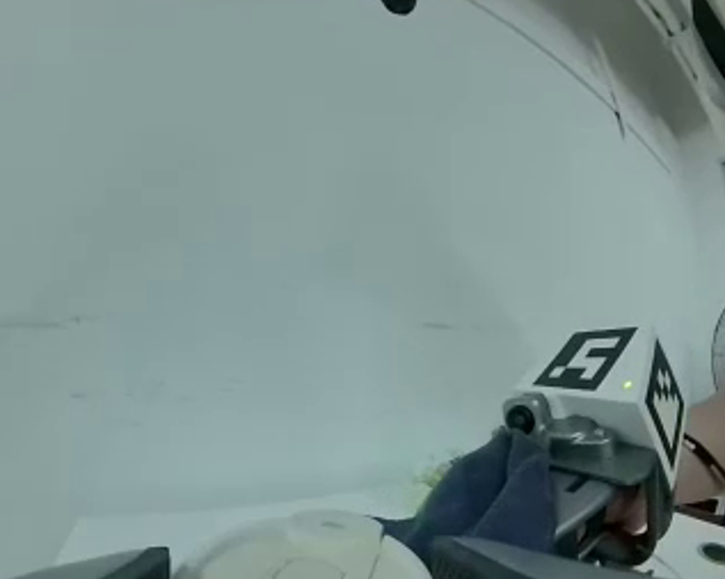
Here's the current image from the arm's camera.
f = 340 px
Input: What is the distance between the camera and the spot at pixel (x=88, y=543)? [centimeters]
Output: Maybe 29.6 centimeters.
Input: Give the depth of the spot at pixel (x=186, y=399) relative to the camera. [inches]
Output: It's roughly 18.4 inches from the lens.
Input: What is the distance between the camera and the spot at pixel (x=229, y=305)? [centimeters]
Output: I'd say 52.9 centimeters.
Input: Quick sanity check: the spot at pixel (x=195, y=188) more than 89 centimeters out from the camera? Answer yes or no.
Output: No
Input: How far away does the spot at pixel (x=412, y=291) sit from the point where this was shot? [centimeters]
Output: 68.4 centimeters from the camera.
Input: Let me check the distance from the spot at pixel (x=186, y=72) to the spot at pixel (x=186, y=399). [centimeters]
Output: That's roughly 60.0 centimeters.
